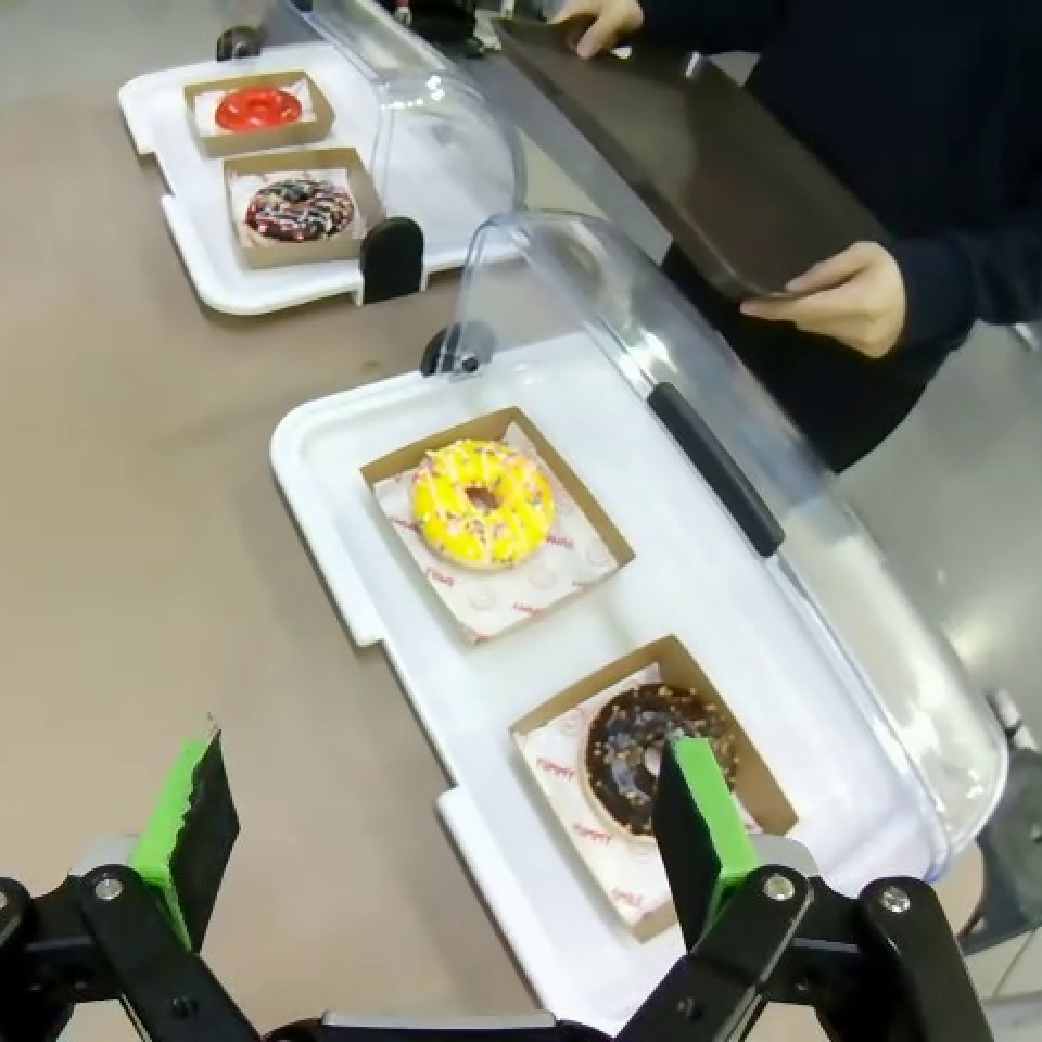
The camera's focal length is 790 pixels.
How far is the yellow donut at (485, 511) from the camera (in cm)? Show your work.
Actual size ≈ 9.1 cm
Edges: (415, 505), (552, 505)
Size in the image = 552 - 415 = 137 px
Distance = focal length * actual size / size in the image = 790 * 9.1 / 137 = 52.5 cm
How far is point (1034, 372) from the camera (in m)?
2.259
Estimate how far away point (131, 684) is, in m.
0.448
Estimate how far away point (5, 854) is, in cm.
38.3
